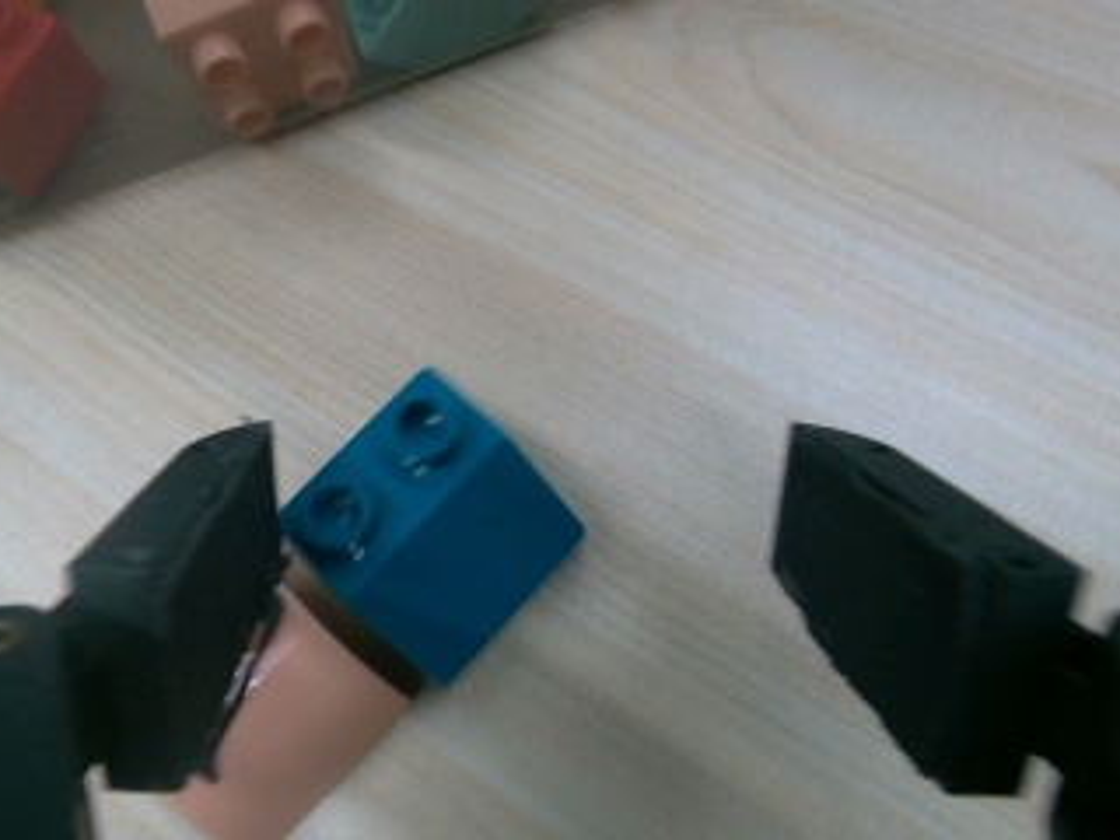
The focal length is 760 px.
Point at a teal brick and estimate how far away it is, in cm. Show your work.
Position in the image: (435, 523)
Opposite edges: (344, 446), (513, 614)
Apparent size = √((513 - 344)² + (614 - 446)²) = 238 px
Real size ≈ 3.5 cm
Distance from the camera = focal length · real size / apparent size = 760 · 3.5 / 238 = 11.2 cm
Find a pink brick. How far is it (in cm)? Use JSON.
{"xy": [288, 736], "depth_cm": 10.8}
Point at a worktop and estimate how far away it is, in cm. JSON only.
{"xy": [845, 229], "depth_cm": 14.2}
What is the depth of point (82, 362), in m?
0.15
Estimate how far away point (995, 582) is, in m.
0.06
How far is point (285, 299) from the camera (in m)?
0.15
